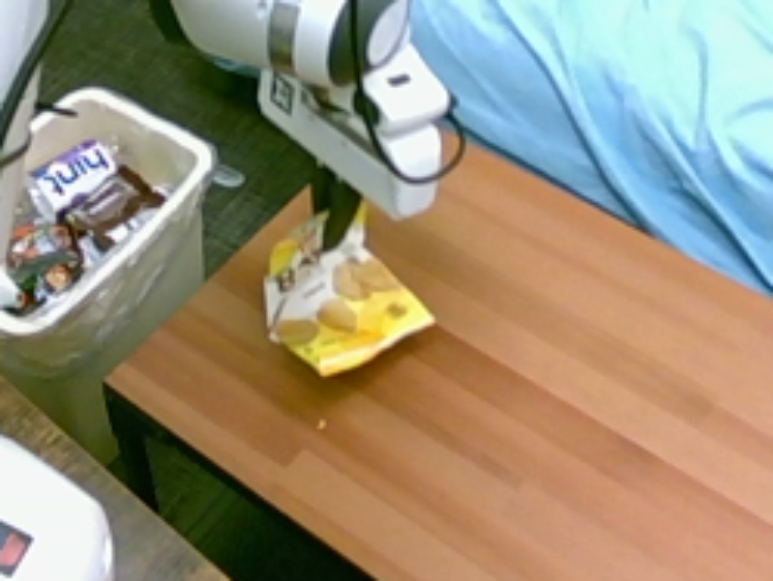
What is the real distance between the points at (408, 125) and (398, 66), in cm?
5.5
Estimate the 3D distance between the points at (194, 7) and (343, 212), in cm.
26.8
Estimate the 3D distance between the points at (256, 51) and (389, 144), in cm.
14.2
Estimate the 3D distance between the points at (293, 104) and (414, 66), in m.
0.131
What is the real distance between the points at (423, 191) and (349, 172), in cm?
7.4
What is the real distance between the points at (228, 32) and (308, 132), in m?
0.202
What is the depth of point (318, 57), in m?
0.849
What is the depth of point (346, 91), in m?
0.955
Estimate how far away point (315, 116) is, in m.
1.035
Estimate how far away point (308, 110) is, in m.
1.040
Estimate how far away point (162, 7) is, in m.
0.873
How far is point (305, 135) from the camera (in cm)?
105.4
